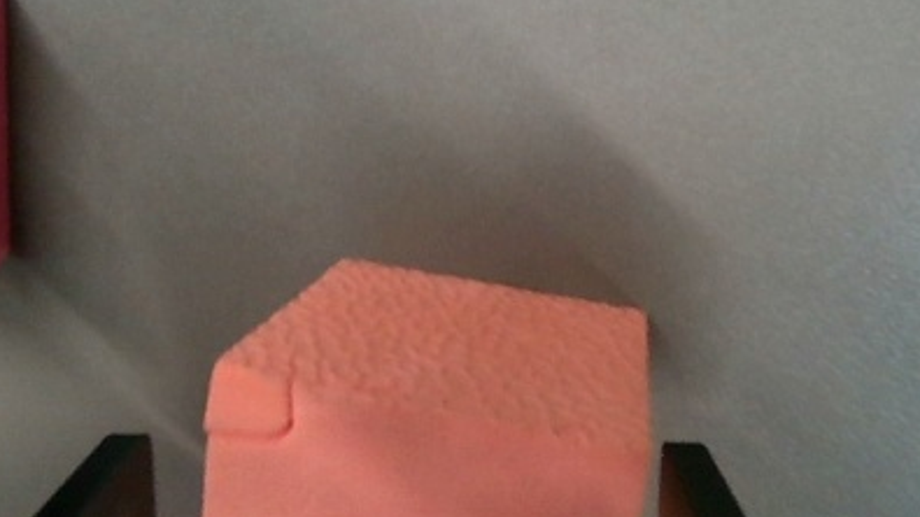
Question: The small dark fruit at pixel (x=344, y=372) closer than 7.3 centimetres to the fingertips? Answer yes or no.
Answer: can't see any small dark fruit

